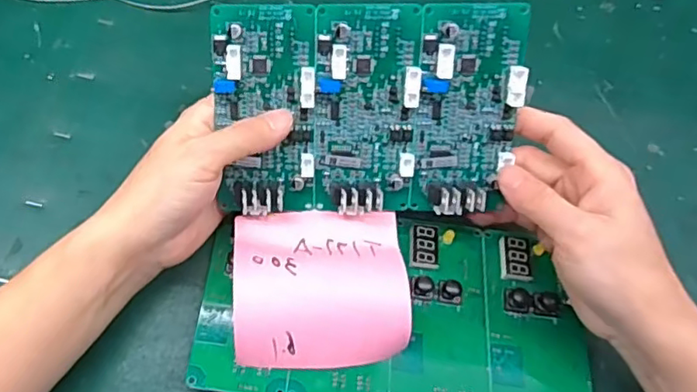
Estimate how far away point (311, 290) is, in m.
0.29
